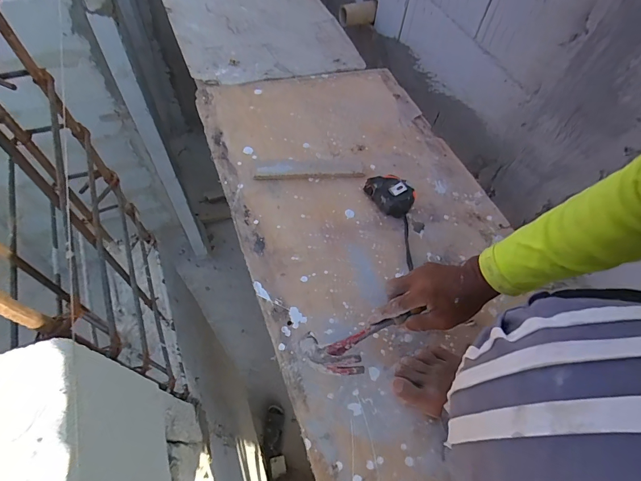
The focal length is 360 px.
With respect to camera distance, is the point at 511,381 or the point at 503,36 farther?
the point at 503,36

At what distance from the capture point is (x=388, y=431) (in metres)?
0.47

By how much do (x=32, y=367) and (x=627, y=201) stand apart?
0.48m

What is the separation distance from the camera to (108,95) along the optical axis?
5.460ft

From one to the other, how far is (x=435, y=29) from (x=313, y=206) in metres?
0.69

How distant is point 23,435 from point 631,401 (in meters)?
0.31

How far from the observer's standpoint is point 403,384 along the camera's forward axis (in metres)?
0.49

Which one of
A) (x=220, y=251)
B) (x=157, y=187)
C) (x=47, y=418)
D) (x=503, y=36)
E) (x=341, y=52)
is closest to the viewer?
(x=47, y=418)

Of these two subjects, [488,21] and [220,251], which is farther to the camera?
[220,251]

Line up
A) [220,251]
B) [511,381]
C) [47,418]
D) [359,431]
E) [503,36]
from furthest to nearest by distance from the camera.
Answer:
[220,251]
[503,36]
[359,431]
[47,418]
[511,381]

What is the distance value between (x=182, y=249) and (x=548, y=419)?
2684mm

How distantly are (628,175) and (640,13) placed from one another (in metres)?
0.39

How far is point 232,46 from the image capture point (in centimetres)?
92.7

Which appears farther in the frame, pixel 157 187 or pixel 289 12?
pixel 157 187

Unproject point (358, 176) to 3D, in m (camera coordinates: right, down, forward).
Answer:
(0.075, -0.125, 0.703)

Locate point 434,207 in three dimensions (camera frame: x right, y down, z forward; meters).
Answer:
(0.219, -0.063, 0.688)

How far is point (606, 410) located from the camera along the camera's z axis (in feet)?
0.41

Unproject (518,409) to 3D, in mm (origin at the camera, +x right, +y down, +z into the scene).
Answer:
(79, 68, 144)

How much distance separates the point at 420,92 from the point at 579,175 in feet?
1.77

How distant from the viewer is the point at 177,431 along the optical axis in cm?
45.6

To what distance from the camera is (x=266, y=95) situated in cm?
83.2

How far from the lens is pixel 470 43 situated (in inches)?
34.17

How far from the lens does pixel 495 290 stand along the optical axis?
0.43m
